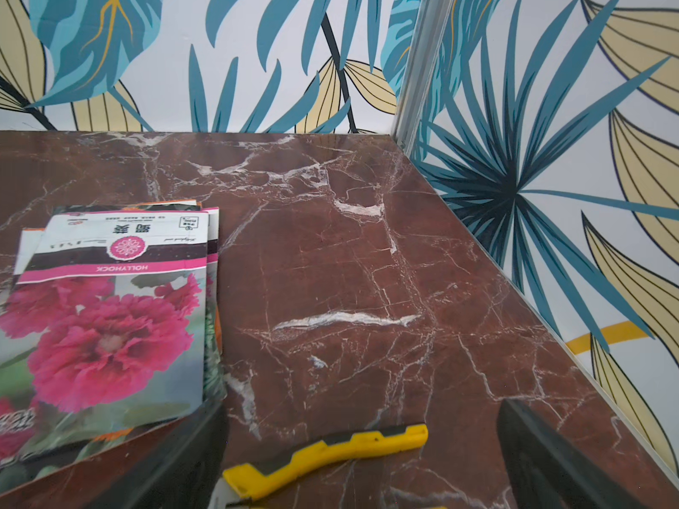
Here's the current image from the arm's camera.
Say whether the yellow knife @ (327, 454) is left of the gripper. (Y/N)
Y.
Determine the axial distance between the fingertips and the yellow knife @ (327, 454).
Roughly 3.8 centimeters ahead of the tips.
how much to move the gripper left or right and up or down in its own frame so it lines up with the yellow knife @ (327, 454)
Go 2.1 centimeters left and 8.8 centimeters down.
